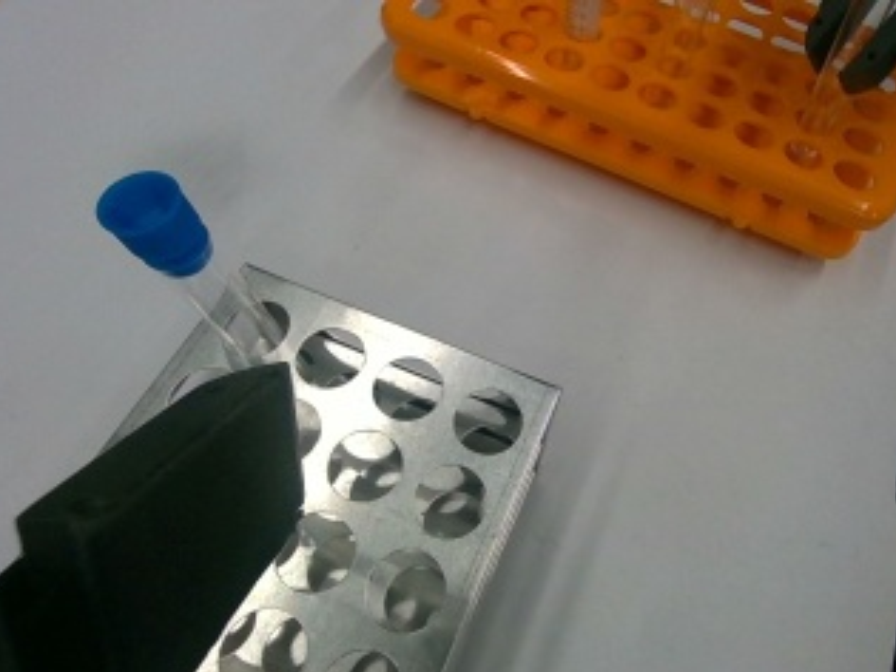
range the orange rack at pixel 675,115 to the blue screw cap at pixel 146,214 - 208 mm
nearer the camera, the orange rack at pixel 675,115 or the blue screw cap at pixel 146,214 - the blue screw cap
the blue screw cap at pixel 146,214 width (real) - 15 mm
